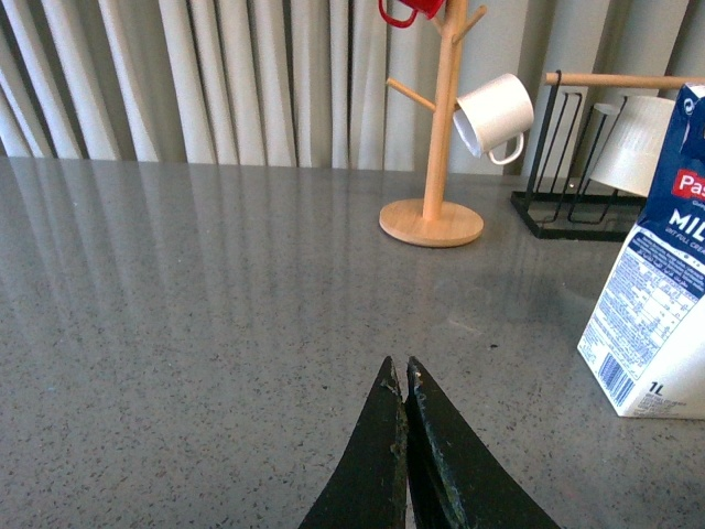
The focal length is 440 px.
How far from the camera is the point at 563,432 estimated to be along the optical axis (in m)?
0.274

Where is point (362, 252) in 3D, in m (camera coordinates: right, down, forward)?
(0.011, -0.020, 0.489)

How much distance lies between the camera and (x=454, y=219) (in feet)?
1.796

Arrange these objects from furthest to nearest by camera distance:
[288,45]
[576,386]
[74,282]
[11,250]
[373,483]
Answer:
[288,45] > [11,250] > [74,282] > [576,386] > [373,483]

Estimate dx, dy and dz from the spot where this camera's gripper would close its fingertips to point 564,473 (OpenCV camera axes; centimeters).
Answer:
(11.2, 9.4, 14.7)

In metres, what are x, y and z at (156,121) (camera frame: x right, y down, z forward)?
(-0.337, -0.258, 0.753)

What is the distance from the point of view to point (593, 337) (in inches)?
12.70

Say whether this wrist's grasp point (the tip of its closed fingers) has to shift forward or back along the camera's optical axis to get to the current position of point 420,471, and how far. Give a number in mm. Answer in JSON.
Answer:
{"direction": "back", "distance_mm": 25}

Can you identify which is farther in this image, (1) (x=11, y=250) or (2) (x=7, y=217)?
(2) (x=7, y=217)

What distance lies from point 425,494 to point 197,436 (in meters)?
0.224

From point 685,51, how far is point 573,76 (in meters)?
0.295

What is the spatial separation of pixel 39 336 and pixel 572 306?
0.452 m

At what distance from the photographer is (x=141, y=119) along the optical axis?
0.734 m

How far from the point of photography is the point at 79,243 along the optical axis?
486 millimetres

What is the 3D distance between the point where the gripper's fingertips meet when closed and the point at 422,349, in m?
0.248

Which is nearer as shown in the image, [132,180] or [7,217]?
[7,217]

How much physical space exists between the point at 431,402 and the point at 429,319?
0.303 m

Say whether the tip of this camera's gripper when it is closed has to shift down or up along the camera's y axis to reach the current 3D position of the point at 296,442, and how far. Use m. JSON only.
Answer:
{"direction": "down", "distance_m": 0.081}

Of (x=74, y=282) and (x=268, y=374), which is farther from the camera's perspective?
(x=74, y=282)

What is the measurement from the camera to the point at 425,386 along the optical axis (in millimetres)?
87

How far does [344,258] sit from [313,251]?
3.7 centimetres

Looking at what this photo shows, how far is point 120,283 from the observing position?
0.413 m

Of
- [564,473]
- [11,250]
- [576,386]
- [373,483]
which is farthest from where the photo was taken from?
[11,250]

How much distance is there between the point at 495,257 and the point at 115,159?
67.5 centimetres

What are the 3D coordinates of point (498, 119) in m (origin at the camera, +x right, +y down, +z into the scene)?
(0.155, -0.161, 0.465)

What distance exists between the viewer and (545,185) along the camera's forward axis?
2.272ft

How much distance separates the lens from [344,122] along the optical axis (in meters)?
0.721
